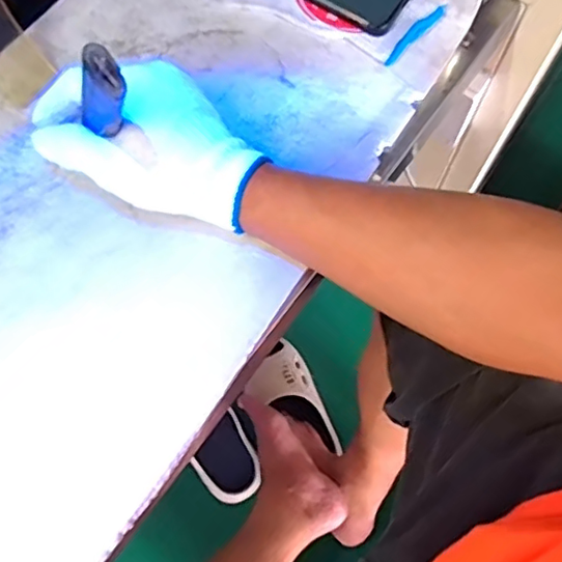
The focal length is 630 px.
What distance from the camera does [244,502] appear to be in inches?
42.08

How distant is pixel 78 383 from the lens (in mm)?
412

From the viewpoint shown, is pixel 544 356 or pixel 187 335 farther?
pixel 187 335

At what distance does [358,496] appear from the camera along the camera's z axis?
0.930 meters

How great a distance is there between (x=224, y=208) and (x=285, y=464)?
597 millimetres

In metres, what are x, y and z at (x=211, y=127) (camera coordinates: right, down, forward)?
(-0.046, -0.101, 0.407)

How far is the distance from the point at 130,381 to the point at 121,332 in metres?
0.034

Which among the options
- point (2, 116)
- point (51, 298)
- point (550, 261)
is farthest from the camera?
point (2, 116)

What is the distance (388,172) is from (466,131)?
280mm

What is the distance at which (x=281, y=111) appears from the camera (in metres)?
0.485

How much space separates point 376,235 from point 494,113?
398mm

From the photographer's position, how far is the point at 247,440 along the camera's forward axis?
1081 millimetres

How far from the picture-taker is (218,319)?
422 mm

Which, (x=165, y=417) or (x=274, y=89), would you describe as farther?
(x=274, y=89)

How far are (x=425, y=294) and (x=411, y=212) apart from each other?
49mm

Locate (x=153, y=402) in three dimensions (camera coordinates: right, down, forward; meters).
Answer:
(-0.080, 0.077, 0.405)

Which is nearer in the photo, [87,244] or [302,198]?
[302,198]

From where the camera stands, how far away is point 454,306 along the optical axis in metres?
0.354

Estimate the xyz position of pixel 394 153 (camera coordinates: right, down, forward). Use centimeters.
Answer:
(8.9, -9.9, 48.1)

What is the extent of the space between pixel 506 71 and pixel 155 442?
50.0 cm

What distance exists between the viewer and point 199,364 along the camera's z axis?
16.20 inches

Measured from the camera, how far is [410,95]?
49.2cm

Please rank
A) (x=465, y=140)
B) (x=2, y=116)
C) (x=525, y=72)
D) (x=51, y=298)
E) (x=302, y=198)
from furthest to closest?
1. (x=465, y=140)
2. (x=525, y=72)
3. (x=2, y=116)
4. (x=51, y=298)
5. (x=302, y=198)
